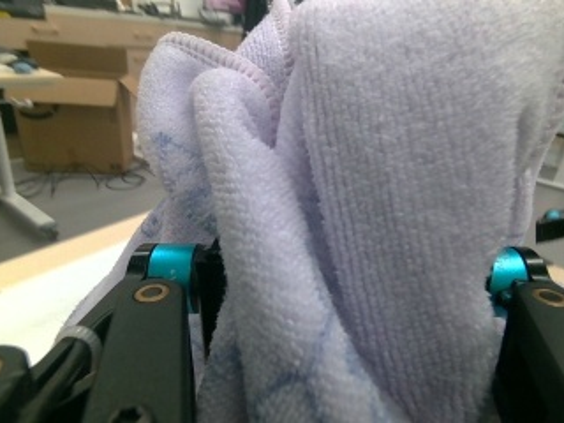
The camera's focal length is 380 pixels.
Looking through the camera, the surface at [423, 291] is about 6 centimetres away.
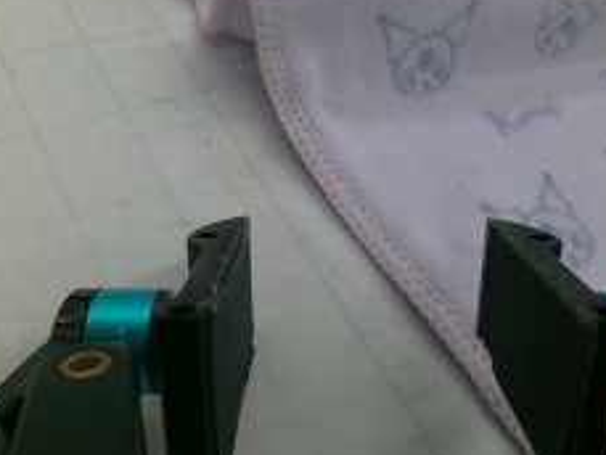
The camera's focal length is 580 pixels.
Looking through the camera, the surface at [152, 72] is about 14 centimetres away.
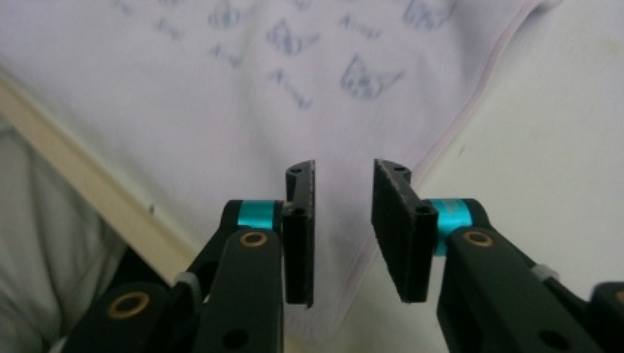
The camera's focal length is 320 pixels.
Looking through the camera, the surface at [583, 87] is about 14 centimetres away.
